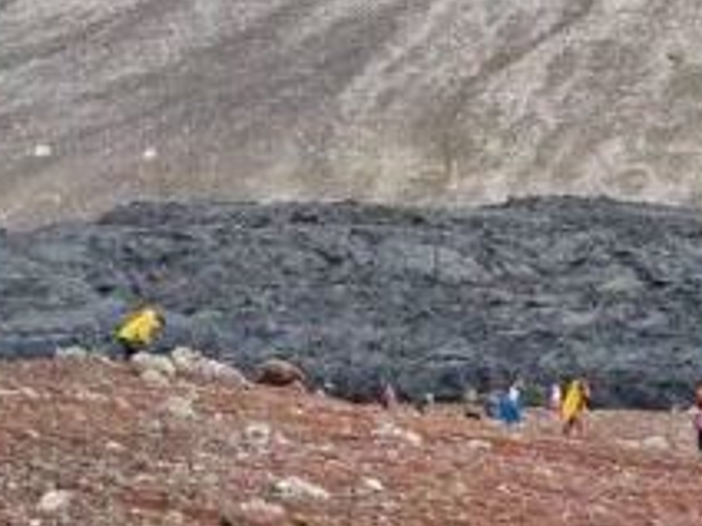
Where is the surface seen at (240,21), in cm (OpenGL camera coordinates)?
(-358, 782, -5450)

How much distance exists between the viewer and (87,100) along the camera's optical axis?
49.9 m

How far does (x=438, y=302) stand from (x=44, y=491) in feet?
72.1

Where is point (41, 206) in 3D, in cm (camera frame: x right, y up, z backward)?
(-795, 145, -4333)

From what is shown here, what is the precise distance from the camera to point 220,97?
4951cm

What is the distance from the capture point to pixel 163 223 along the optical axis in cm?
4000

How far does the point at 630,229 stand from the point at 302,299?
890cm

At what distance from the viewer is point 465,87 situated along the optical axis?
4971 centimetres

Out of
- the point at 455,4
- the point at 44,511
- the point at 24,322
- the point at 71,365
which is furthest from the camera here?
the point at 455,4

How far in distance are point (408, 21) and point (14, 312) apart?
2413 centimetres

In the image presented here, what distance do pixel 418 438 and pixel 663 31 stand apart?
36.5 meters

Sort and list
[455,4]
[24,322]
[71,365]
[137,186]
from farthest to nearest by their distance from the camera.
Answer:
[455,4]
[137,186]
[24,322]
[71,365]

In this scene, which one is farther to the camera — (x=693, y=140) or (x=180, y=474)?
(x=693, y=140)

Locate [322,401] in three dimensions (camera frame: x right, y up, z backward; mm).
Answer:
(-345, -1706, -20696)

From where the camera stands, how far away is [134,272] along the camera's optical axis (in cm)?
3563

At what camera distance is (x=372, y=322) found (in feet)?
108

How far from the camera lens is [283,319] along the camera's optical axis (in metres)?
32.7

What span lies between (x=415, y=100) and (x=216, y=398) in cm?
3152

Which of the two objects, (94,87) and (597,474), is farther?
(94,87)

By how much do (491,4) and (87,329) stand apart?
26.5 meters

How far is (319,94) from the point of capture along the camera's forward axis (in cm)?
4937

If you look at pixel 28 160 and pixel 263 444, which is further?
pixel 28 160

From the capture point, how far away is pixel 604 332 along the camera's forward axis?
107 feet
